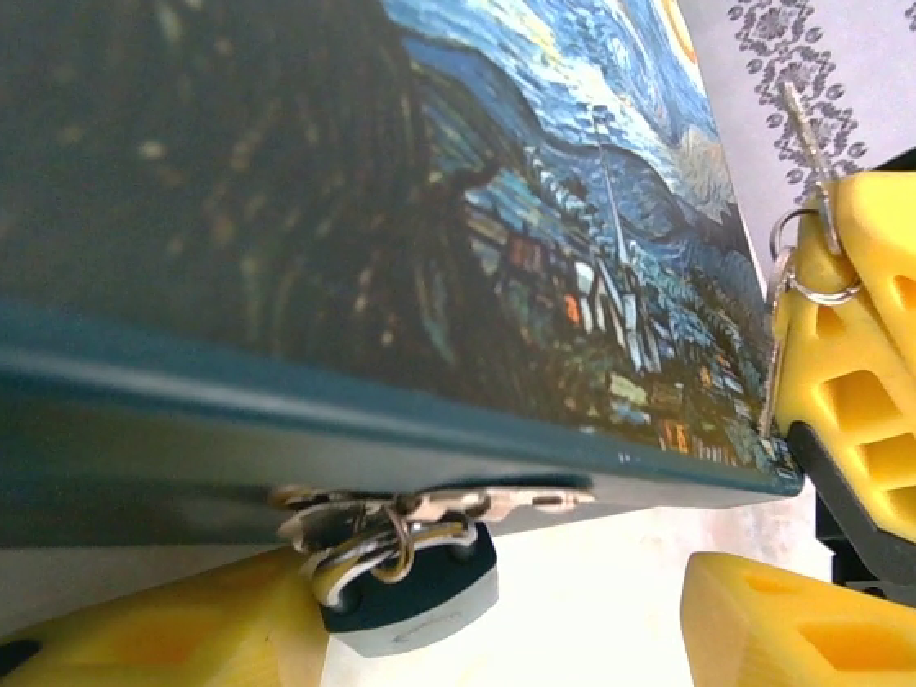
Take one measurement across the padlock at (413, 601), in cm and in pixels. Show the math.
Actual size ≈ 2.2 cm
Edge pixels: (338, 636), (496, 564)
Size in pixels = √((496 − 338)² + (636 − 564)²) = 174 px
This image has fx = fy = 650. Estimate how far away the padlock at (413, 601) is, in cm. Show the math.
Depth = focal length × actual size ÷ size in pixels = 650 × 2.2 ÷ 174 = 8.2 cm
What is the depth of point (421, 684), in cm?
12.7
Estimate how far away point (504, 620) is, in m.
0.15
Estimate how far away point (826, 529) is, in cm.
15.1
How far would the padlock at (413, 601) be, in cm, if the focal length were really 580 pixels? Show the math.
Depth = focal length × actual size ÷ size in pixels = 580 × 2.2 ÷ 174 = 7.3 cm
